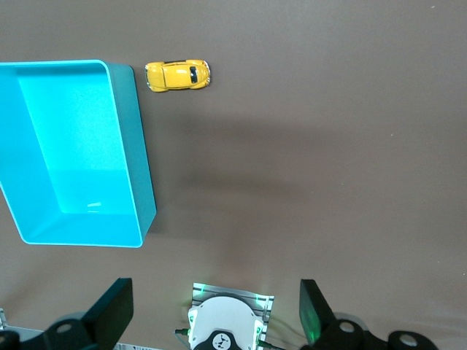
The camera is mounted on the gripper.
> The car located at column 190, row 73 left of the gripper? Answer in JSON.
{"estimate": true}
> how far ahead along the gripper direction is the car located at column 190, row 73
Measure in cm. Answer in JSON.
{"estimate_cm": 31.4}
